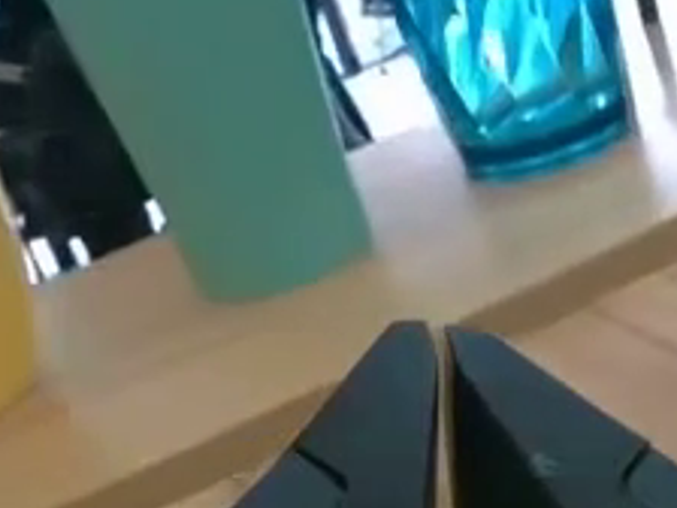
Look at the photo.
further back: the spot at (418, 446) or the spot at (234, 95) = spot at (234, 95)
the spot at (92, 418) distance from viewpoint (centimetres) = 25.9
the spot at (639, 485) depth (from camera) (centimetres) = 7.0
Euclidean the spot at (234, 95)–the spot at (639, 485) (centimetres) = 22.5
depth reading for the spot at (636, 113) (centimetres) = 33.1
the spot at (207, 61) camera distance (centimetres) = 27.6
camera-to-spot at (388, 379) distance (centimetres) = 9.0
